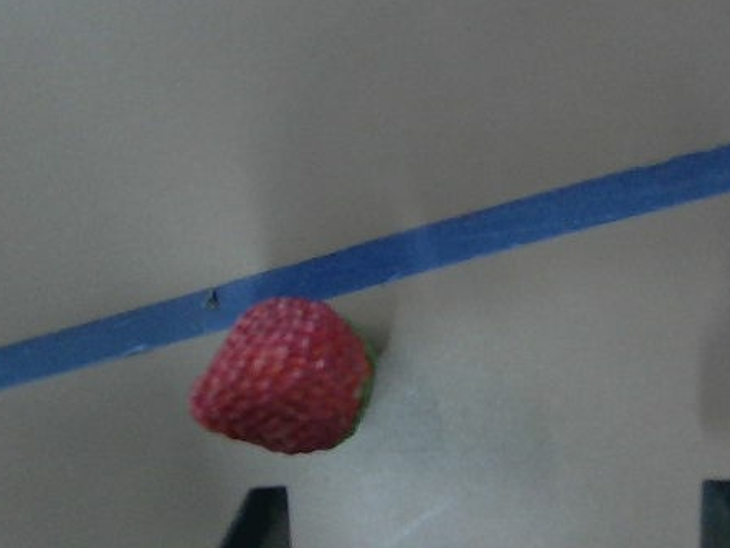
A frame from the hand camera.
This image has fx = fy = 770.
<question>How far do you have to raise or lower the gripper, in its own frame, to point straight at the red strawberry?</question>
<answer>up 2.8 centimeters</answer>
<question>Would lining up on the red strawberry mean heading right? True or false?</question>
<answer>false</answer>
